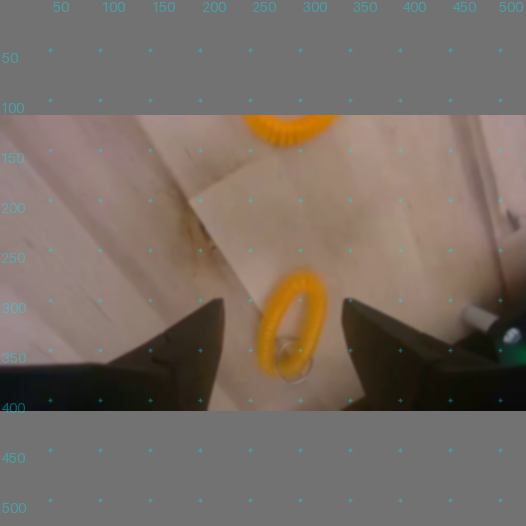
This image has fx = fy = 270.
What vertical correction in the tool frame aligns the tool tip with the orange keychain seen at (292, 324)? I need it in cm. down by 2.9 cm
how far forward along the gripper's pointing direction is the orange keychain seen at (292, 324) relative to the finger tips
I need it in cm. 3.4 cm
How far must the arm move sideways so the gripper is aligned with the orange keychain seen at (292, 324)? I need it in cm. right by 0.8 cm
